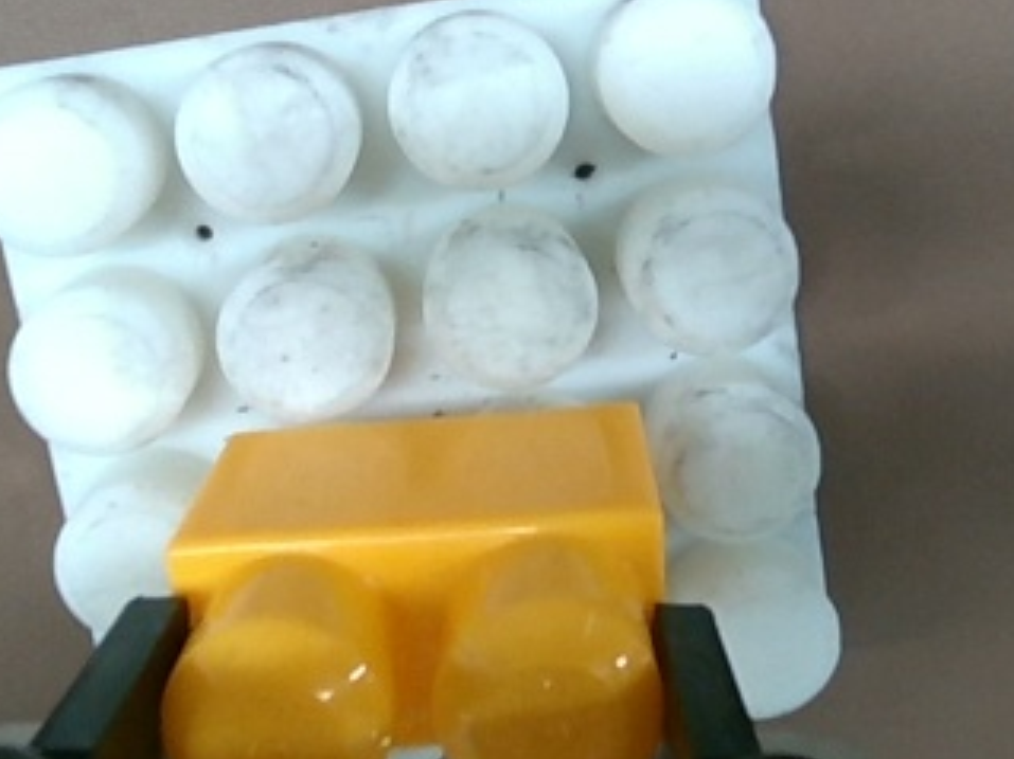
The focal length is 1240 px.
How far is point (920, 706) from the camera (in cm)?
23.1
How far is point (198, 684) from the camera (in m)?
0.14
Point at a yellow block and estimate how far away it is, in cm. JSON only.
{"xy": [440, 579], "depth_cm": 15.4}
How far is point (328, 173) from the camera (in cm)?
18.2
